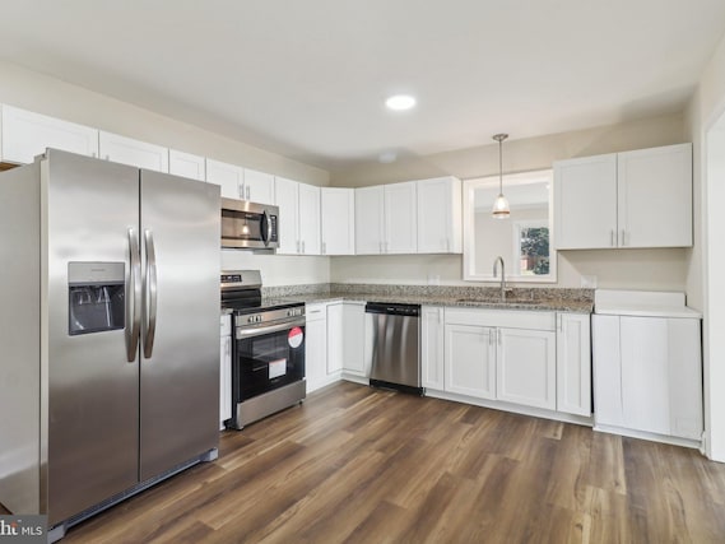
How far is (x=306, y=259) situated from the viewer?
191 inches

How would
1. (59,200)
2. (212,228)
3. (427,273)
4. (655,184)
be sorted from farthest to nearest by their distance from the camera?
1. (427,273)
2. (655,184)
3. (212,228)
4. (59,200)

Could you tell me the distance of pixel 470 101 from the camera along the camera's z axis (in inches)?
119

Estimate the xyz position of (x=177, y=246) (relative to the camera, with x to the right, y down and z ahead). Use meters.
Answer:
(-1.09, -0.15, 2.39)

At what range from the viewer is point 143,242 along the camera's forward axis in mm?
2215

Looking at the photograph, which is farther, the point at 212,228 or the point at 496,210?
the point at 496,210

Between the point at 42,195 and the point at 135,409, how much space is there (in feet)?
3.80

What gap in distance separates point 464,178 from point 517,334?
5.89 ft

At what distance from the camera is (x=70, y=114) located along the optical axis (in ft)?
8.97

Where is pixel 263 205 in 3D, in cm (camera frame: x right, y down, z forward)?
(-89, -60, 366)

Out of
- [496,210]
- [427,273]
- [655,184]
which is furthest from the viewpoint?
[427,273]

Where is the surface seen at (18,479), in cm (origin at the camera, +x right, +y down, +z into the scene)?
(-171, 103, 203)

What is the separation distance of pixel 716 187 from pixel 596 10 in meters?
1.45

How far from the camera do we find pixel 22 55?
2.38 metres

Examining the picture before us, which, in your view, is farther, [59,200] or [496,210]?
[496,210]

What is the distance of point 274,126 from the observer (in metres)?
3.56

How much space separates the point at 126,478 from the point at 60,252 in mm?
1214

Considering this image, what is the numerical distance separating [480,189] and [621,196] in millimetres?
1361

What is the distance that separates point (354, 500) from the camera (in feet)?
7.20

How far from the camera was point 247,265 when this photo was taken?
4.05 metres

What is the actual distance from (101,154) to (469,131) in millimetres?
2943

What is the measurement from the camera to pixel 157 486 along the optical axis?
2.35 metres

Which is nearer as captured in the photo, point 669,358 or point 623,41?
point 623,41
